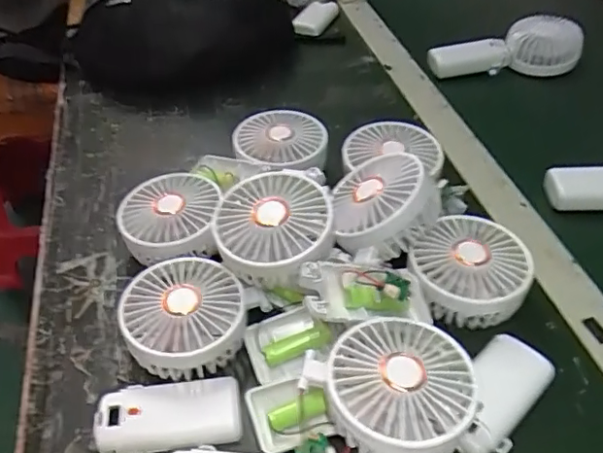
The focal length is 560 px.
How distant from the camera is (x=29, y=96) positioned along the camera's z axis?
1163mm

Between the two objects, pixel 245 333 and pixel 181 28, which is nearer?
pixel 245 333

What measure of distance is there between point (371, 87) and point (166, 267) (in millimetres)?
410

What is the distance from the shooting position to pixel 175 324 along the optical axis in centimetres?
38.2

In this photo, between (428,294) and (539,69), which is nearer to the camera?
(428,294)

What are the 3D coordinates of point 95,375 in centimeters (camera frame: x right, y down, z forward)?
(-14.8, 10.7, 39.7)

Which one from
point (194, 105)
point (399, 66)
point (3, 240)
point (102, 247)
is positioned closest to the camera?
point (102, 247)

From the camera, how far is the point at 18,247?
1368mm

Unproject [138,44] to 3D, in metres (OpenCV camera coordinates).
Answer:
(-0.219, -0.245, 0.747)

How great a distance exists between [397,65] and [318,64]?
10.5cm

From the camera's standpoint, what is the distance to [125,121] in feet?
2.091

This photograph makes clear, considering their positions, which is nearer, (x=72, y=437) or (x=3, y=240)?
(x=72, y=437)

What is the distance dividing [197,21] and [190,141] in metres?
0.195

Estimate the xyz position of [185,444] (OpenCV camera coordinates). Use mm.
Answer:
(-74, 140, 359)

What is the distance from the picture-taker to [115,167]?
0.579m

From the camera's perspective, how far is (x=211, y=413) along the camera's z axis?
0.369 m

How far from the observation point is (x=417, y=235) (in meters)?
0.441

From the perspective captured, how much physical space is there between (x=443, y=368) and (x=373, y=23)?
65.0 centimetres

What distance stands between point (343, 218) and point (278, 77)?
363mm

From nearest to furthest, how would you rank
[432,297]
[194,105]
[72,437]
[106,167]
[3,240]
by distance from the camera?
[72,437], [432,297], [106,167], [194,105], [3,240]

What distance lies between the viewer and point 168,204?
0.457m

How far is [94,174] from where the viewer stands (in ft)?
1.904

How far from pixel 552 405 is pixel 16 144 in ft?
4.118
